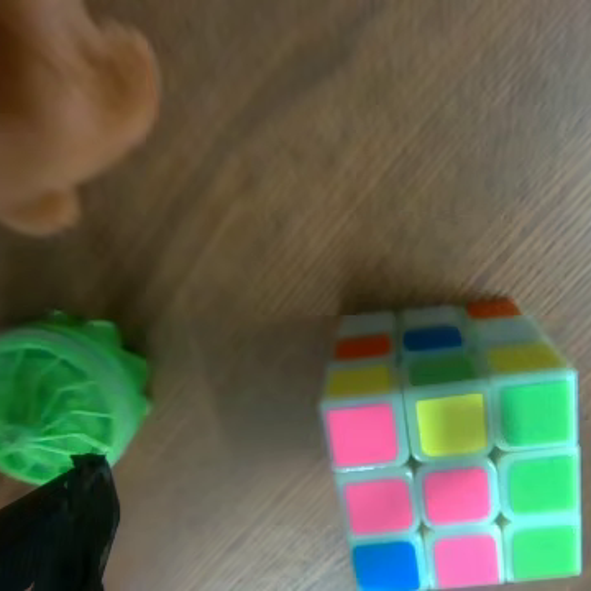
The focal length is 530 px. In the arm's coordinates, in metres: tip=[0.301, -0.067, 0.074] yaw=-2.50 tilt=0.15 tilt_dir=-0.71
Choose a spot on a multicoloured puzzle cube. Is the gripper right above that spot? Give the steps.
Multicoloured puzzle cube: pixel (448, 404)
Spot straight below the gripper: (355, 419)
Gap right in the image: about 0.021 m
Gap up in the image: about 0.004 m
Image right, in the arm's axes = (cos(yaw), sin(yaw)) = (cos(-2.50), sin(-2.50)) = (-0.801, -0.598)
Image up, in the arm's axes = (-sin(yaw), cos(yaw)) = (0.598, -0.801)
Move = gap right * image right + gap up * image up = 0.021 * (-0.801, -0.598) + 0.004 * (0.598, -0.801) = (-0.014, -0.016) m
Target = tip + move = (0.301, -0.067) + (-0.014, -0.016) = (0.287, -0.083) m
Distance to move = sqrt((-0.014)^2 + (-0.016)^2) = 0.021 m
Lined up (within 0.02 m)? 0.021 >= 0.02, so no
